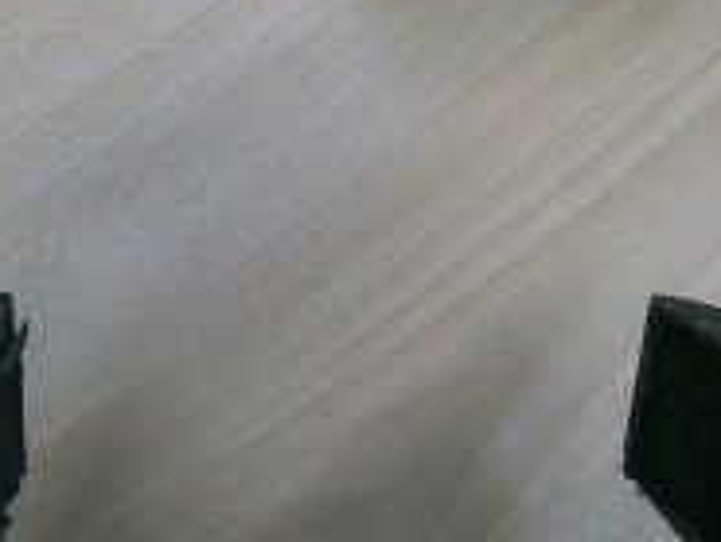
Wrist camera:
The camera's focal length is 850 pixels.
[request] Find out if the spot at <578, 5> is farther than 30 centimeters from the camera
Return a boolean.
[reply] false
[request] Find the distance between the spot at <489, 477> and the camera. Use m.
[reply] It's 0.123 meters away.
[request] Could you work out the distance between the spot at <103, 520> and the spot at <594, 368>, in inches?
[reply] Looks like 2.9 inches.
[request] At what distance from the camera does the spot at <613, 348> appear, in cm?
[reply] It's 13.2 centimeters away.
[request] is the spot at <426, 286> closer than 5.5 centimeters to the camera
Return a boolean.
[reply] false
